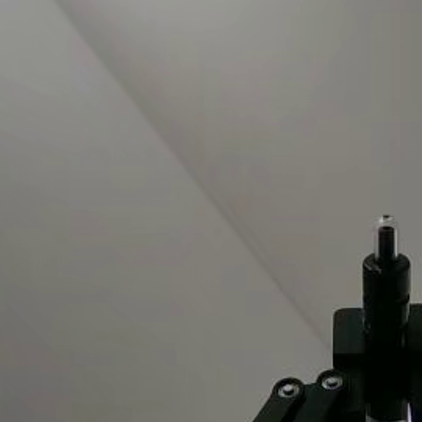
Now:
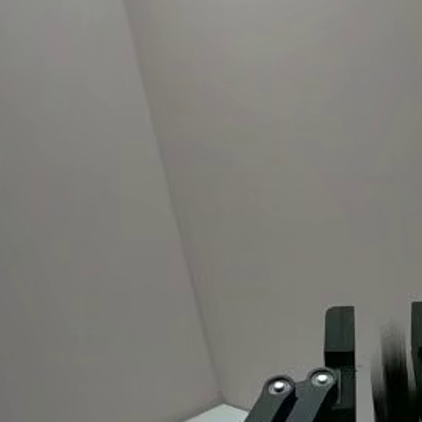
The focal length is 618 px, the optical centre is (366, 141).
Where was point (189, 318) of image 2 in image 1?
[278, 316]
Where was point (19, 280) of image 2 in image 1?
[124, 346]
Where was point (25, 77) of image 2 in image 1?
[47, 177]
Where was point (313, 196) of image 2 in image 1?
[338, 171]
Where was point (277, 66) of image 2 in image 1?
[258, 75]
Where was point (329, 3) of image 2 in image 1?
[280, 5]
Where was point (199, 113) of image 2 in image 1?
[208, 142]
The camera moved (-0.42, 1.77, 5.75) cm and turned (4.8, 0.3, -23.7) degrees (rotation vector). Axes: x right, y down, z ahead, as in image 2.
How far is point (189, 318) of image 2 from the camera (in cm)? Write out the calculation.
In image 1: (278, 316)
Lens distortion: small
Without the rotation = (278, 316) rotated by (-4.8, -0.3, 23.7) degrees = (197, 319)
Disparity in x = 197 - 189 = 8 px, too small to triangulate
Depth: about 90.5 cm
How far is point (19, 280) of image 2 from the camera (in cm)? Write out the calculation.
In image 1: (124, 346)
Lens distortion: too large to triangulate
Depth: about 75.3 cm
